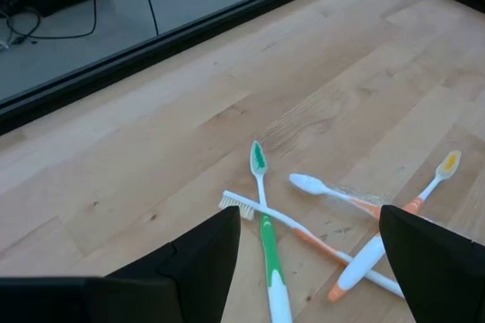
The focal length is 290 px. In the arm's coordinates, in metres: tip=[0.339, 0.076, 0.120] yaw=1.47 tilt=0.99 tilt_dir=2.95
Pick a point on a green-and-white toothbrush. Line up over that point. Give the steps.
Green-and-white toothbrush: at (282, 309)
Where the gripper would land: (274, 291)
Error right in the picture ≈ 0.005 m
Error up in the picture ≈ -0.012 m
Picture right, in the arm's axes = (cos(yaw), sin(yaw)) = (cos(1.47), sin(1.47)) = (0.101, 0.995)
Picture up, in the arm's axes = (-sin(yaw), cos(yaw)) = (-0.995, 0.101)
Move = error right × picture right + error up × picture up = 0.005 × (0.101, 0.995) + (-0.012) × (-0.995, 0.101) = (0.012, 0.004) m
New position = tip + move = (0.339, 0.076) + (0.012, 0.004) = (0.351, 0.080) m
Distance to move = √(0.012² + 0.004²) = 0.013 m
Lined up to begin with (within 0.02 m)? 0.013 < 0.02, so yes
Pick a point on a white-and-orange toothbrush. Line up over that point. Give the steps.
White-and-orange toothbrush: at (367, 257)
Where the gripper would land: (274, 291)
Error right in the picture ≈ 0.069 m
Error up in the picture ≈ 0.024 m
Picture right, in the arm's axes = (cos(yaw), sin(yaw)) = (cos(1.47), sin(1.47)) = (0.101, 0.995)
Picture up, in the arm's axes = (-sin(yaw), cos(yaw)) = (-0.995, 0.101)
Move = error right × picture right + error up × picture up = 0.069 × (0.101, 0.995) + 0.024 × (-0.995, 0.101) = (-0.017, 0.071) m
New position = tip + move = (0.339, 0.076) + (-0.017, 0.071) = (0.322, 0.147) m
Distance to move = √((-0.017)² + 0.071²) = 0.073 m
Lined up to begin with (within 0.02 m)? 0.073 ≥ 0.02, so no
